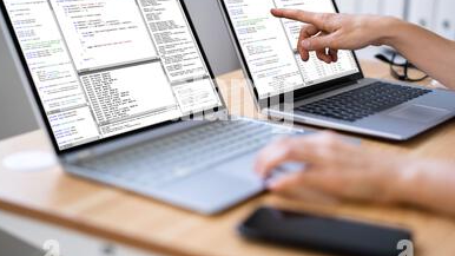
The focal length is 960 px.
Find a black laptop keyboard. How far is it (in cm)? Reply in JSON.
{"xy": [363, 102], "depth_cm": 171.0}
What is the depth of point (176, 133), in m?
1.485
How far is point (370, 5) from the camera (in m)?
3.073
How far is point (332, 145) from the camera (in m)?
1.272
